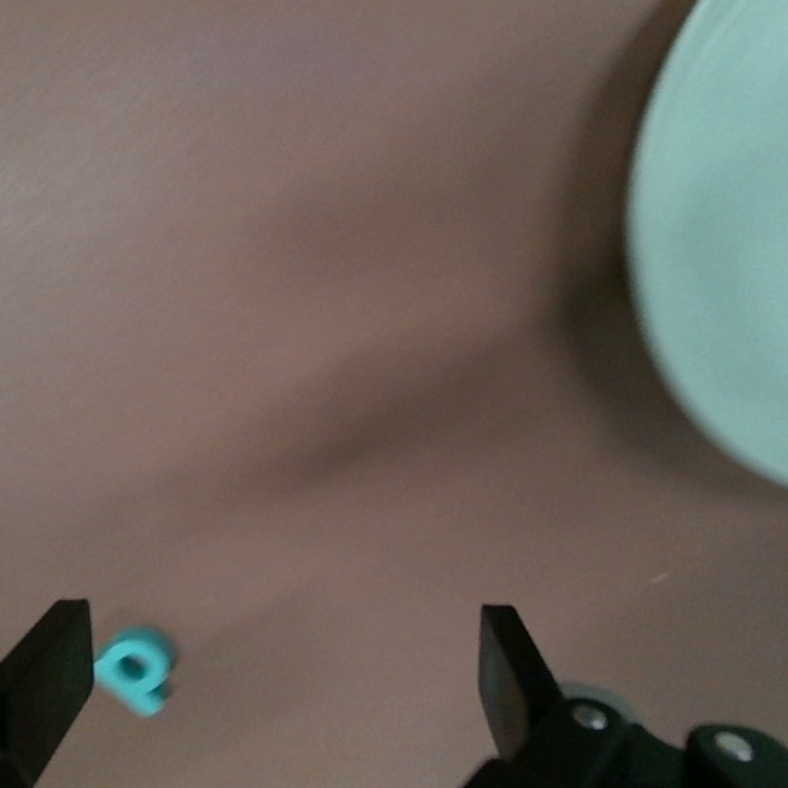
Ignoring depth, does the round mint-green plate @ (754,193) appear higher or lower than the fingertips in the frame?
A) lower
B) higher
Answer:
B)
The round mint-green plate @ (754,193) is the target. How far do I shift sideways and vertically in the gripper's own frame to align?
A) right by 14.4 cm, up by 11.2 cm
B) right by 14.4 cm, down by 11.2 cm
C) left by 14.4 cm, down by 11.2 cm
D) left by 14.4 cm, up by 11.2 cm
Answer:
A)
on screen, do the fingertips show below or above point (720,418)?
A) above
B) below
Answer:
B)
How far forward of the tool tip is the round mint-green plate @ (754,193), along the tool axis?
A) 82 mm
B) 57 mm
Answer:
B)
